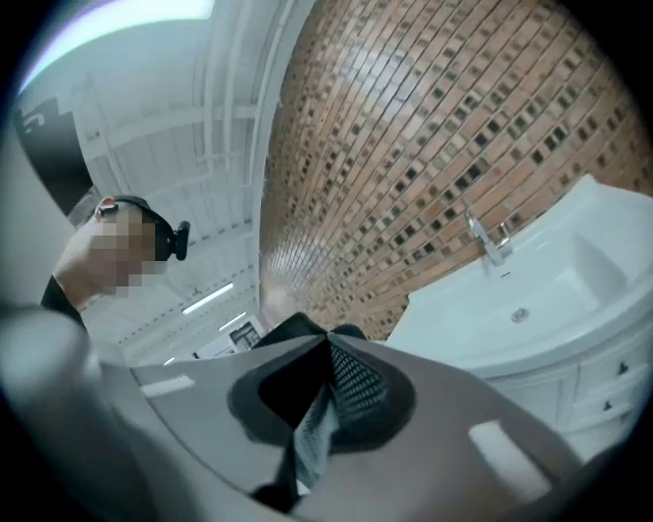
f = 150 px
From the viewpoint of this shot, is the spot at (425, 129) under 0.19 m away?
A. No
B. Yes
A
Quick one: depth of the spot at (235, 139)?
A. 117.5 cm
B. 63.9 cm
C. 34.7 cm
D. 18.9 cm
A
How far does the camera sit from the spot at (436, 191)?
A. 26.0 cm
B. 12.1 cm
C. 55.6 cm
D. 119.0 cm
C
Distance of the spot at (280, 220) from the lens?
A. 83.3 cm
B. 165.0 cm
B
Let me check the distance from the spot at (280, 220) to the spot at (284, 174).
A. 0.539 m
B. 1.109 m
A
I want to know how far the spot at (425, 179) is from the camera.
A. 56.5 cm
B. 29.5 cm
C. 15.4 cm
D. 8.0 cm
A
